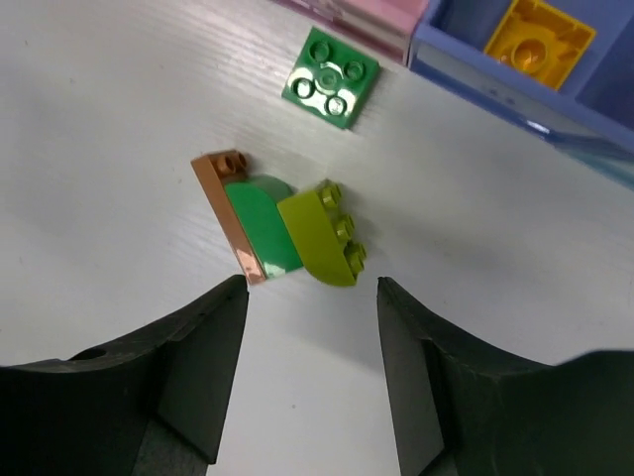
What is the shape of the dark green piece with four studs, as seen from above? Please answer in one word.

Square

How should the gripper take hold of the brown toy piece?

Gently, by its opposite sides.

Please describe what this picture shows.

The black fingers of a gripper are positioned above a pale surface on which several coloured toy building bricks lie, with pink and blue containers at the upper edge.

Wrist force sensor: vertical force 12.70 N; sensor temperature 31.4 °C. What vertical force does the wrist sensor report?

The wrist sensor reports a vertical force of 12.70 N.

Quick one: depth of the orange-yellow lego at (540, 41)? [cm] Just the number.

14.2

